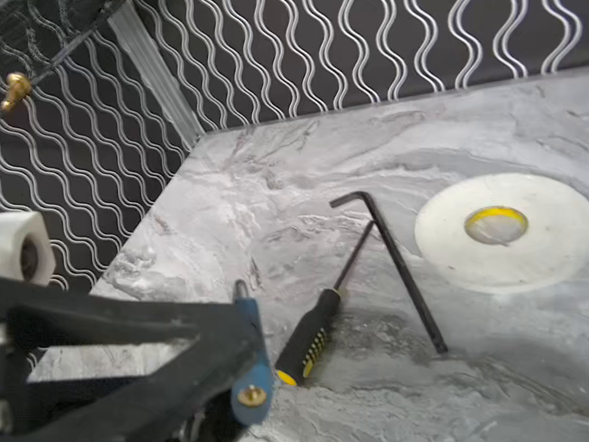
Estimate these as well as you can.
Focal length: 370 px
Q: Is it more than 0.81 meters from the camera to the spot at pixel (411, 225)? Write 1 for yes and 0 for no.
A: 0
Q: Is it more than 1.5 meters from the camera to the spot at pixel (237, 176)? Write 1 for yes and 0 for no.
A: 0
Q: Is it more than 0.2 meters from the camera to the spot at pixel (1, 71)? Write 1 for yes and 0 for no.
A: 1
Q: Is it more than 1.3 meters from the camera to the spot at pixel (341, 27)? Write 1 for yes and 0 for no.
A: 0
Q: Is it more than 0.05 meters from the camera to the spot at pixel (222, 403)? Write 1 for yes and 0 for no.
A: 1
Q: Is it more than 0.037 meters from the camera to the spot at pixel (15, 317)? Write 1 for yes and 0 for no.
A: 1
